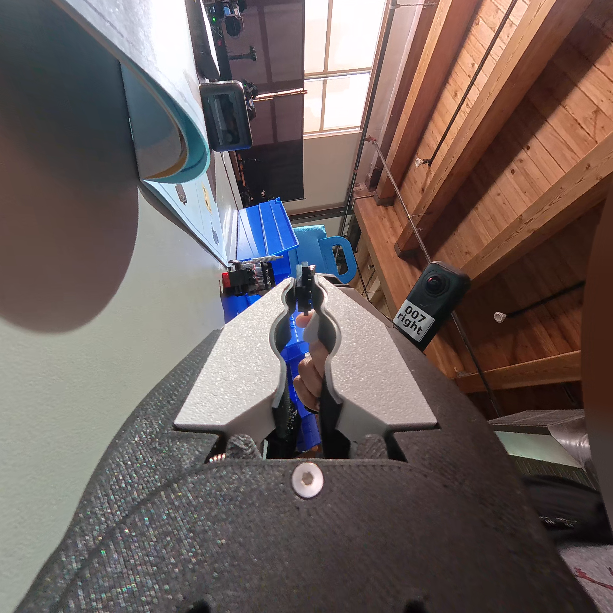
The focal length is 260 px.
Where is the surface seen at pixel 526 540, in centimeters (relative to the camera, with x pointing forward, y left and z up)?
(4.6, -3.9, -4.2)

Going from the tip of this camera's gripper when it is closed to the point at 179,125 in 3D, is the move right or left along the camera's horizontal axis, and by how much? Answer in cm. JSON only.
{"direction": "left", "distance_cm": 4.8}

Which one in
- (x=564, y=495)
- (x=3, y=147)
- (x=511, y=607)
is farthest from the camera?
(x=564, y=495)

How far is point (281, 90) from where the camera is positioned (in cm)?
337.6

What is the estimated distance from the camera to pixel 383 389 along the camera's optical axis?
7.3 cm

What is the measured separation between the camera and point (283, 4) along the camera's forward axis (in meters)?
2.677

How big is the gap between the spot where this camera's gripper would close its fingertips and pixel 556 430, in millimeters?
2306

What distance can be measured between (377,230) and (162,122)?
16.762ft

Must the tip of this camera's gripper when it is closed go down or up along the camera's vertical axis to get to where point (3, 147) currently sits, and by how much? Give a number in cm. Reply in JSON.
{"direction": "up", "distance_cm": 2.0}

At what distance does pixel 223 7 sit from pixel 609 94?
2.755 m

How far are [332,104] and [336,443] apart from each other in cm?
480.1

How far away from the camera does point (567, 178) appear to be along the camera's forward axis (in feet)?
6.199

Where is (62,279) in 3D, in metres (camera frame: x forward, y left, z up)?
(0.067, 0.064, 0.007)

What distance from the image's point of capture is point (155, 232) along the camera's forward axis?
130mm

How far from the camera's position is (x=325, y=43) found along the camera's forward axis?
3.183m

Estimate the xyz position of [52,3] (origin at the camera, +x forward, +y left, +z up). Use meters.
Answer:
(0.083, 0.082, 0.098)

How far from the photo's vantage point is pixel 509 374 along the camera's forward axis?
2773 mm

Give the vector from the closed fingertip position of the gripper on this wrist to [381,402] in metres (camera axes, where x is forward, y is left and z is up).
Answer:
(-0.083, -0.020, -0.042)

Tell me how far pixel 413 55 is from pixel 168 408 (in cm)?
474.8

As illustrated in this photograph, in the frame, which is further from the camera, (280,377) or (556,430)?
(556,430)

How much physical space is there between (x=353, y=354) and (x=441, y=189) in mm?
3900

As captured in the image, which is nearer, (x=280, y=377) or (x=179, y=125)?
(x=280, y=377)

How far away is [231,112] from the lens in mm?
349

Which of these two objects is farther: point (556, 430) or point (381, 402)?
point (556, 430)

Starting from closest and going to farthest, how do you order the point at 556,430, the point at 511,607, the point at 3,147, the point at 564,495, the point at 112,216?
the point at 511,607, the point at 3,147, the point at 112,216, the point at 564,495, the point at 556,430

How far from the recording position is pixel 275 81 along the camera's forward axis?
3266 mm

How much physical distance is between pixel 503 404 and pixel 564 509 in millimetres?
3772
